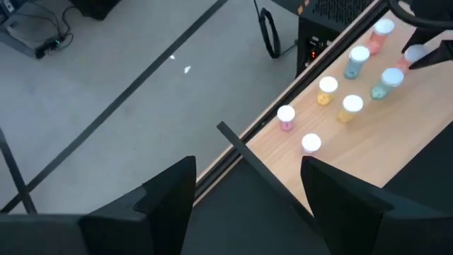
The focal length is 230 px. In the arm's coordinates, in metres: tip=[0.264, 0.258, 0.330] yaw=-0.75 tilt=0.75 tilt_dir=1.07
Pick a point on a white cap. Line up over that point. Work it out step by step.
White cap: pixel (352, 102)
Going straight down, the gripper lands at: (275, 205)
Error right in the image ~ 0.124 m
Error up in the image ~ 0.136 m
Image right, in the arm's axes = (cos(yaw), sin(yaw)) = (cos(-0.75), sin(-0.75)) = (0.732, -0.682)
Image up, in the arm's axes = (-sin(yaw), cos(yaw)) = (0.682, 0.732)
Move = error right * image right + error up * image up = 0.124 * (0.732, -0.682) + 0.136 * (0.682, 0.732) = (0.184, 0.015) m
New position = tip + move = (0.264, 0.258) + (0.184, 0.015) = (0.448, 0.273) m
Distance to move = sqrt(0.184**2 + 0.015**2) = 0.185 m
Lined up before moving (within 0.02 m)? 0.185 >= 0.02, so no
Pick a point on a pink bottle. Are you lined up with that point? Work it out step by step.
Pink bottle: pixel (384, 25)
Going straight down, the gripper lands at: (275, 205)
Error right in the image ~ 0.190 m
Error up in the image ~ 0.258 m
Image right, in the arm's axes = (cos(yaw), sin(yaw)) = (cos(-0.75), sin(-0.75)) = (0.732, -0.682)
Image up, in the arm's axes = (-sin(yaw), cos(yaw)) = (0.682, 0.732)
Move = error right * image right + error up * image up = 0.190 * (0.732, -0.682) + 0.258 * (0.682, 0.732) = (0.315, 0.059) m
New position = tip + move = (0.264, 0.258) + (0.315, 0.059) = (0.579, 0.317) m
Distance to move = sqrt(0.315**2 + 0.059**2) = 0.320 m
Lined up (within 0.02 m)? 0.320 >= 0.02, so no
